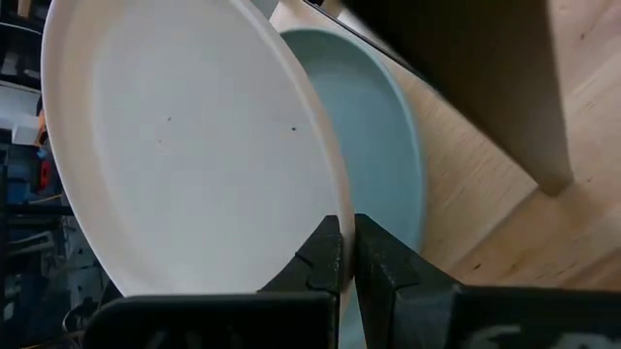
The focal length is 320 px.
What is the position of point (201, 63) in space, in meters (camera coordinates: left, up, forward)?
(0.046, 0.045, 0.124)

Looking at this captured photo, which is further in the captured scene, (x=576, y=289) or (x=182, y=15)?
(x=576, y=289)

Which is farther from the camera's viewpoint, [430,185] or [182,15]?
[430,185]

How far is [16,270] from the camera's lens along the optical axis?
9.292 feet

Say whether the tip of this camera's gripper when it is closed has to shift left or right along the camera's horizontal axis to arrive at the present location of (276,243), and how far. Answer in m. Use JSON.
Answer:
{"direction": "left", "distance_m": 0.028}

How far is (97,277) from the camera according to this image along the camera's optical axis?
318.7 centimetres

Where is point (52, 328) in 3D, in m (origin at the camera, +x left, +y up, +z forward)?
(2.320, -1.329, 2.731)

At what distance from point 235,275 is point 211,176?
0.161 ft

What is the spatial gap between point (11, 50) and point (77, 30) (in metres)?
4.37

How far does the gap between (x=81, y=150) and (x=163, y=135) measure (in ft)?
0.23

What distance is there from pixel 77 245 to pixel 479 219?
4151 mm

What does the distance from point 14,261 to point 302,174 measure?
399.4 centimetres

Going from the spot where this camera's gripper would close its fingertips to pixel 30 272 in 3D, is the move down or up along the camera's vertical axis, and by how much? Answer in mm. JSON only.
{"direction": "down", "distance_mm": 881}

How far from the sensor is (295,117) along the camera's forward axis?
4.11 inches

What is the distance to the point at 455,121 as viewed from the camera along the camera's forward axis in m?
0.19

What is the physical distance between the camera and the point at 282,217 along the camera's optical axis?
126 mm

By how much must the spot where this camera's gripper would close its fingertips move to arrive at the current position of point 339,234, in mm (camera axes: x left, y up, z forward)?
(5, 2, -21)

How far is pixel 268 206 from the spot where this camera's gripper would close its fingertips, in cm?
3.8

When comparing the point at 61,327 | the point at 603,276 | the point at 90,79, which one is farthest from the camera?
the point at 61,327

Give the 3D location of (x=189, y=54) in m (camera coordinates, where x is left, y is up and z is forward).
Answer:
(0.052, 0.049, 0.126)

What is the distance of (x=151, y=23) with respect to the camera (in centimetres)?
13.0

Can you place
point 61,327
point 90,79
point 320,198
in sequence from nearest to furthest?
point 320,198 < point 90,79 < point 61,327

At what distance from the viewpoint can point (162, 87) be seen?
5.65 inches

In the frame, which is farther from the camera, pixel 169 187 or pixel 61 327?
pixel 61 327

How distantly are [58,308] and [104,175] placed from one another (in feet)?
12.10

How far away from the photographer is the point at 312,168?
0.11m

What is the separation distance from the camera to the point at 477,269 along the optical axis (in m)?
0.17
